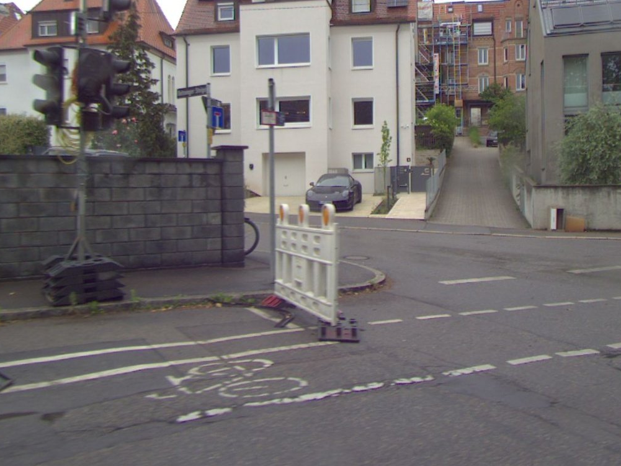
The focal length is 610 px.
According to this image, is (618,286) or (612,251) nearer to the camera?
(618,286)

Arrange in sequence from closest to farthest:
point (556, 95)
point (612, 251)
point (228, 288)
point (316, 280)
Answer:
point (316, 280), point (228, 288), point (612, 251), point (556, 95)

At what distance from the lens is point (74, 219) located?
25.0 ft

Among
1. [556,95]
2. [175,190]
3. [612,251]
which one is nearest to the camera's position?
[175,190]

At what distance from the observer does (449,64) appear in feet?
211

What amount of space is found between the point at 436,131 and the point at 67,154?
37.2 metres

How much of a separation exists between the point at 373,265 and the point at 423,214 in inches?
464

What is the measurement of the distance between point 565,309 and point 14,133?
31101 millimetres

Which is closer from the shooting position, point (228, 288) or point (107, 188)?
point (228, 288)

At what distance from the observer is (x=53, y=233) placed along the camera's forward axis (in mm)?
8985

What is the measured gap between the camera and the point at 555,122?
27539 millimetres

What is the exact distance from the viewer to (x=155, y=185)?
9589 mm

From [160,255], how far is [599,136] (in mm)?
19190

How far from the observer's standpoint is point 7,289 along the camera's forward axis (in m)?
7.98

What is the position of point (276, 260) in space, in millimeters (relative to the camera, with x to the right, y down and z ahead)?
(-437, 335, 8098)

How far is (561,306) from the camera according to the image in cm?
767

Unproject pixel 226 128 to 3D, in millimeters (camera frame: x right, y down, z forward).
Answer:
(-4507, -5406, 32706)

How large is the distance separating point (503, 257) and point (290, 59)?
20747mm

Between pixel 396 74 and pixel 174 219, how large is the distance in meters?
23.2

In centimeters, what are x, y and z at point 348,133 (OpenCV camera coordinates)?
(199, -498, 3148)

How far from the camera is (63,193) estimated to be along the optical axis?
29.5ft

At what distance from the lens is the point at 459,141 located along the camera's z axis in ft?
174

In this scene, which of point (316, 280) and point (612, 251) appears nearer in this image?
point (316, 280)
